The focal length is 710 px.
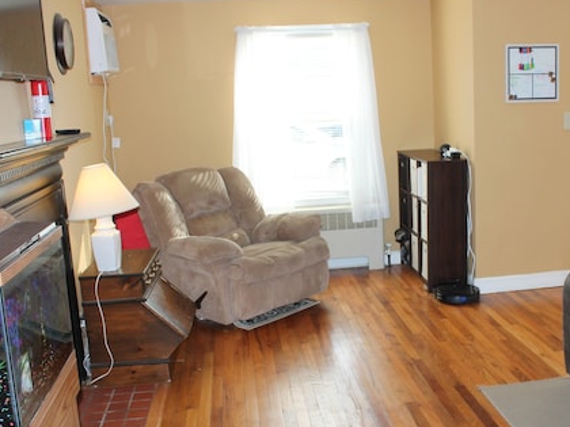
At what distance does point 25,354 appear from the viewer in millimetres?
1803

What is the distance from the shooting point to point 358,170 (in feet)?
18.9

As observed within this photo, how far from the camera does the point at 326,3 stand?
5.67 meters

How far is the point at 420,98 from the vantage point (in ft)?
19.2

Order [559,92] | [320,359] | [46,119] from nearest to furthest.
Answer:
[46,119]
[320,359]
[559,92]

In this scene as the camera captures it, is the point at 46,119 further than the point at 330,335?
No

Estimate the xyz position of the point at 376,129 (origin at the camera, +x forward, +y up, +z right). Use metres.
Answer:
(5.72, 0.68, 0.74)

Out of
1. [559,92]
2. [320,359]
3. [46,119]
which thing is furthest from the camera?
[559,92]

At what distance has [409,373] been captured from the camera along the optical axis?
12.1 ft

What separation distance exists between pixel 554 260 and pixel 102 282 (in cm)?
320

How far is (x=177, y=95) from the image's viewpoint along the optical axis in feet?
18.8

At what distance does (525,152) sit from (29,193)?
333 centimetres

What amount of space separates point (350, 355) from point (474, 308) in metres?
1.16

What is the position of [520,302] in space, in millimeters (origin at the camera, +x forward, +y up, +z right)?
(4752, -613, 1612)

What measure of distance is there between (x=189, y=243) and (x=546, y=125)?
2603mm

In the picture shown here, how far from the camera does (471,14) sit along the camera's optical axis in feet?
15.7

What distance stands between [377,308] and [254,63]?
2.16m

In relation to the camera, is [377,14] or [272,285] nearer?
[272,285]

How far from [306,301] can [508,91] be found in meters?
2.04

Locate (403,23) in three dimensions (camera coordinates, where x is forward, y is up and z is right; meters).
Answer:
(5.75, 1.54, 0.96)

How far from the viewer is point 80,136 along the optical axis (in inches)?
146

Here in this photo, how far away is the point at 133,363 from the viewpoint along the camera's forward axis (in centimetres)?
382

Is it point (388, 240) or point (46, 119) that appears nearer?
point (46, 119)
